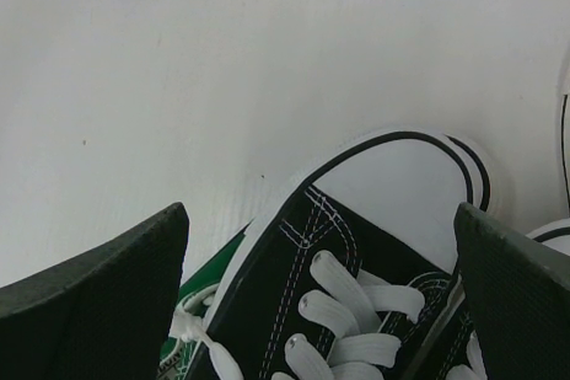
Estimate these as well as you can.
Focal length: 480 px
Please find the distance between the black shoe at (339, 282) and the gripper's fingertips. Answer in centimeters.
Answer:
Measured from the fingertips, the black shoe at (339, 282) is 4.2 cm away.
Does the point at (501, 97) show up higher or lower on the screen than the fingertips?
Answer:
The point at (501, 97) is higher in the photo.
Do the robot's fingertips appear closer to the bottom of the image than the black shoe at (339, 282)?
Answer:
No.
